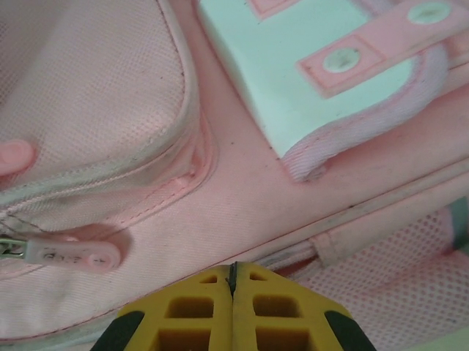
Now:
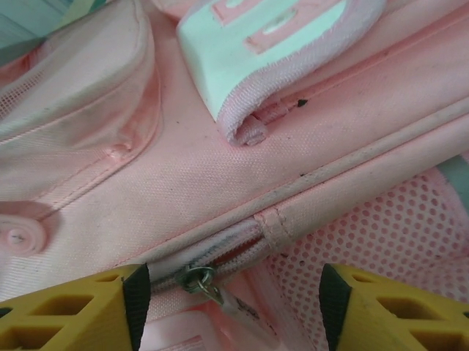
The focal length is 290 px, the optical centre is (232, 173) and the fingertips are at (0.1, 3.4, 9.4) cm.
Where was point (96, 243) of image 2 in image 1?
[165, 260]
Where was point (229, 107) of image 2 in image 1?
[301, 154]
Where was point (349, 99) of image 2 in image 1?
[393, 142]
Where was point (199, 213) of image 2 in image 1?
[261, 236]
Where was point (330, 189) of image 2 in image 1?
[374, 219]
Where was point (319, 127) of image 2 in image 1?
[368, 167]
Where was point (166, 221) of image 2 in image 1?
[231, 243]
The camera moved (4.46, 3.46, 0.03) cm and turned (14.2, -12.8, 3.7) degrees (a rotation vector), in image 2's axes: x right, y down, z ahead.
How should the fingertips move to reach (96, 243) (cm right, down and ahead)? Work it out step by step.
In image 1: (165, 260)
Lens distortion: small
Corrected for the turn = (165, 260) rotated by (-14.2, 12.8, -3.7) degrees = (236, 346)
Parallax in x = 236 - 96 = 140 px
Pixels from centre = 236 - 232 = 4 px
Depth = (focal length * move right - pixels from centre * move ahead) / parallax = (290 * 4.46 - 4 * 0.03) / 140 = (1293.4 - 0.12) / 140 = 1293.28 / 140 = 9.2 cm
Right of the camera = (x - centre x) * depth / focal length = (96 - 232) * 9.2 / 290 = -4.3 cm
Down from the camera = (y - centre y) * depth / focal length = (243 - 173) * 9.2 / 290 = 2.2 cm
Offset = (right, down, depth) - fingertips = (-4.3, 2.2, 9.2) - (0.1, 3.4, 9.4) = (-4.4, -1.2, -0.2) cm
Between the fingers? maybe
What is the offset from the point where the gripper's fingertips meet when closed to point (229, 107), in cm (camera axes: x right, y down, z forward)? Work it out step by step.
In image 1: (301, 154)
Lens distortion: small
Corrected for the turn = (301, 154) rotated by (-14.2, 12.8, -3.7) degrees = (377, 221)
Parallax in x = 377 - 229 = 148 px
Pixels from centre = 377 - 232 = 145 px
Depth = (focal length * move right - pixels from centre * move ahead) / parallax = (290 * 4.46 - 145 * 0.03) / 148 = (1293.4 - 4.35) / 148 = 1289.05 / 148 = 8.7 cm
Right of the camera = (x - centre x) * depth / focal length = (229 - 232) * 8.7 / 290 = -0.1 cm
Down from the camera = (y - centre y) * depth / focal length = (107 - 173) * 8.7 / 290 = -2.0 cm
Offset = (right, down, depth) - fingertips = (-0.1, -2.0, 8.7) - (0.1, 3.4, 9.4) = (-0.2, -5.4, -0.7) cm
Between the fingers? no
